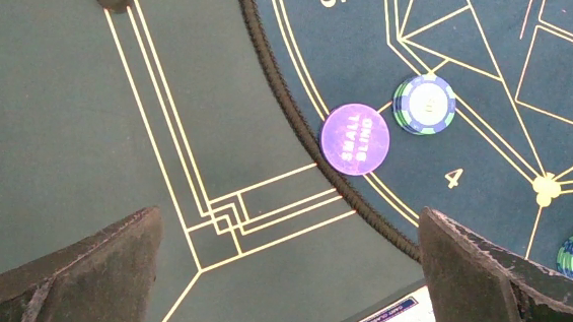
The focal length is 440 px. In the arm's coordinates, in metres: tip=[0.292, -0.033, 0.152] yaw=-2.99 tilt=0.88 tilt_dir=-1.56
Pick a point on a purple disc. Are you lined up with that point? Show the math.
Purple disc: at (355, 134)
Going straight down, the gripper lands at: (262, 188)
Error right in the picture ~ 0.060 m
Error up in the picture ~ 0.036 m
Picture right, in the arm's axes = (cos(yaw), sin(yaw)) = (cos(-2.99), sin(-2.99)) = (-0.989, -0.151)
Picture up, in the arm's axes = (-sin(yaw), cos(yaw)) = (0.151, -0.989)
Move = error right * picture right + error up * picture up = 0.060 * (-0.989, -0.151) + 0.036 * (0.151, -0.989) = (-0.054, -0.045) m
Goal = tip + move = (0.292, -0.033) + (-0.054, -0.045) = (0.238, -0.078) m
Distance to move = sqrt((-0.054)**2 + (-0.045)**2) = 0.070 m
Lined up (within 0.02 m)? 0.070 >= 0.02, so no
